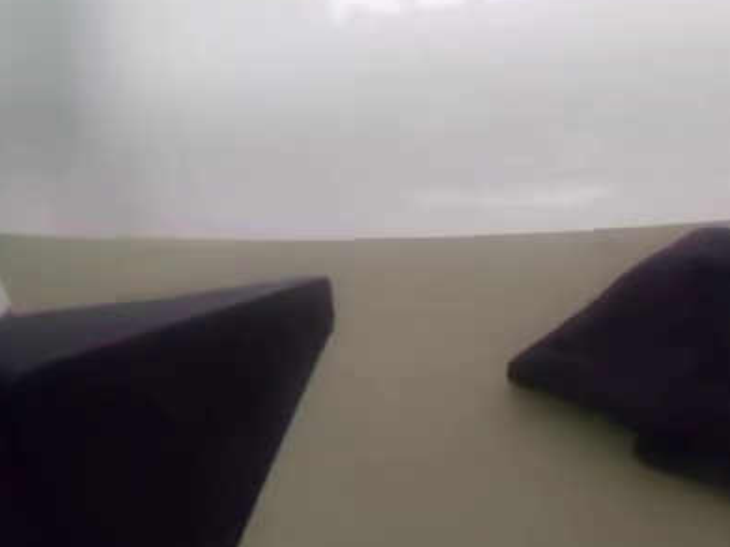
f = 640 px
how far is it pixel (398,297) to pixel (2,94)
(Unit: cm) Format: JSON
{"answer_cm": 88.7}
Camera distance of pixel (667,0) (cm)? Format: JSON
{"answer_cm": 52.8}
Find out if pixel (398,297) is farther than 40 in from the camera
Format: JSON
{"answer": false}
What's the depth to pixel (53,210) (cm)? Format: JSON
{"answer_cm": 101.2}
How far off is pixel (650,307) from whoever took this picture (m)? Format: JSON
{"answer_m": 0.335}
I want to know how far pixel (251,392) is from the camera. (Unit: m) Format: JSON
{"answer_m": 0.086}
